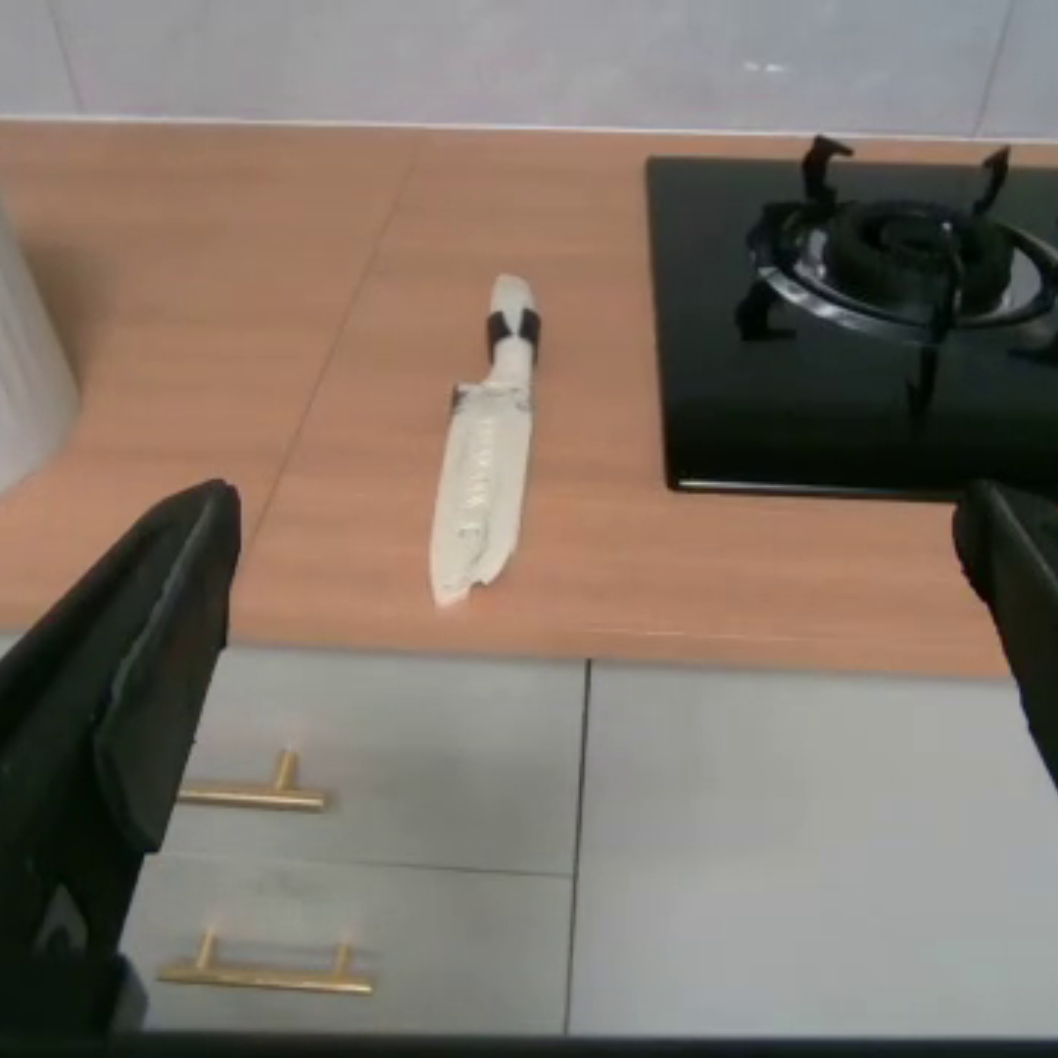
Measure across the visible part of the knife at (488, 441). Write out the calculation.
Physical size ≈ 4.1 cm
Edge pixels: (448, 437), (530, 447)
Size in the image = √((530 - 448)² + (447 - 437)²) = 83 px
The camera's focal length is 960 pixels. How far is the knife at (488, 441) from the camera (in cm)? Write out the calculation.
Distance from the camera = focal length · physical size / size in the image = 960 · 4.1 / 83 = 47.4 cm
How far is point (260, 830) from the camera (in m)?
0.546
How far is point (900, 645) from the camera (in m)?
0.398
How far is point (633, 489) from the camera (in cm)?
46.5
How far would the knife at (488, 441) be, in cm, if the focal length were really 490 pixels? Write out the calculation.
Distance from the camera = focal length · physical size / size in the image = 490 · 4.1 / 83 = 24.2 cm
